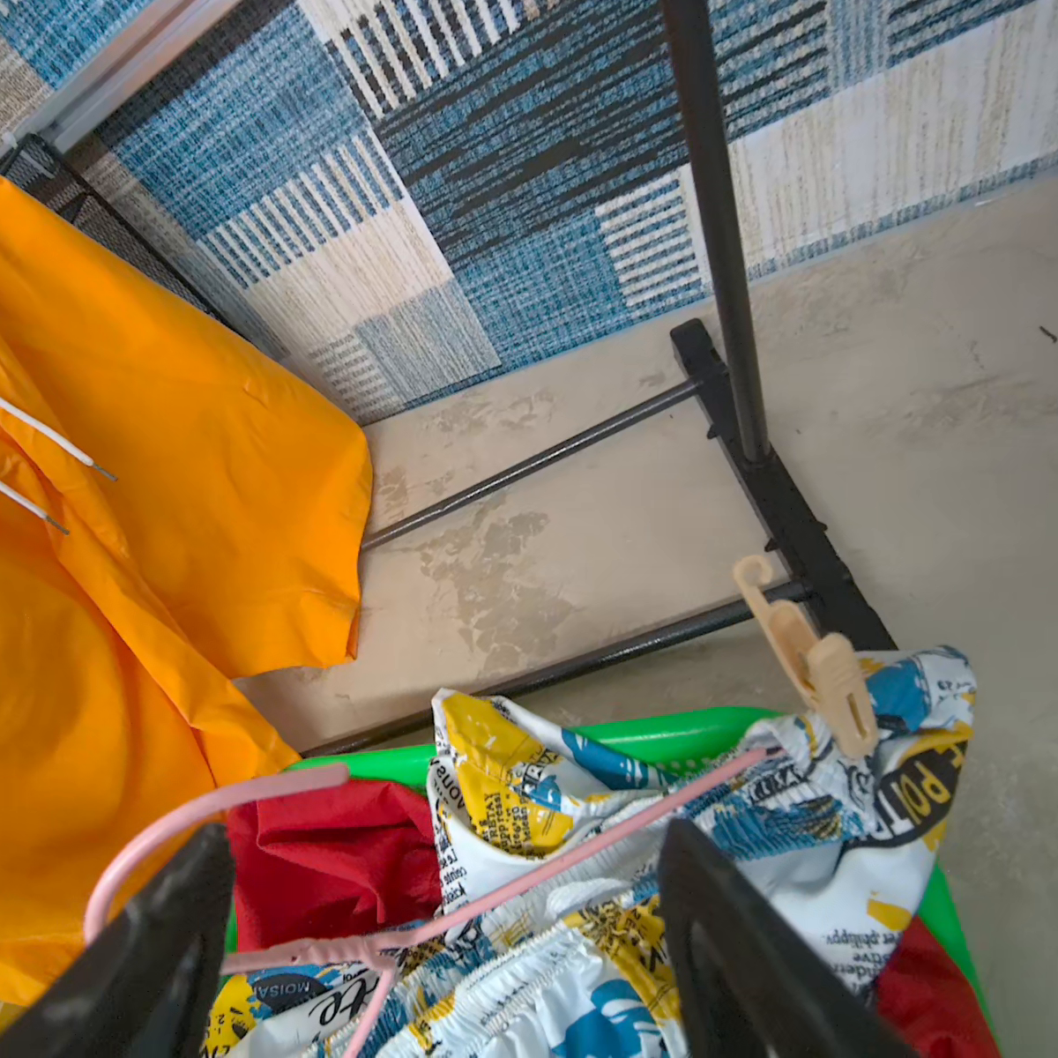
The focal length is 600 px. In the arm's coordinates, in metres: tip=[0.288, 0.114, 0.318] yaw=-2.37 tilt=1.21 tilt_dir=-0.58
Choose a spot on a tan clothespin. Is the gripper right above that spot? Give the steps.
Tan clothespin: pixel (850, 718)
Where the gripper would land: (743, 993)
Error right in the image: about 0.075 m
Error up in the image: about 0.063 m
Image right, in the arm's axes = (cos(yaw), sin(yaw)) = (cos(-2.37), sin(-2.37)) = (-0.717, -0.697)
Image up, in the arm's axes = (-sin(yaw), cos(yaw)) = (0.697, -0.717)
Move = error right * image right + error up * image up = 0.075 * (-0.717, -0.697) + 0.063 * (0.697, -0.717) = (-0.010, -0.097) m
New position = tip + move = (0.288, 0.114) + (-0.010, -0.097) = (0.278, 0.017) m
Distance to move = sqrt((-0.010)^2 + (-0.097)^2) = 0.098 m
Lined up (within 0.02 m)? 0.098 >= 0.02, so no
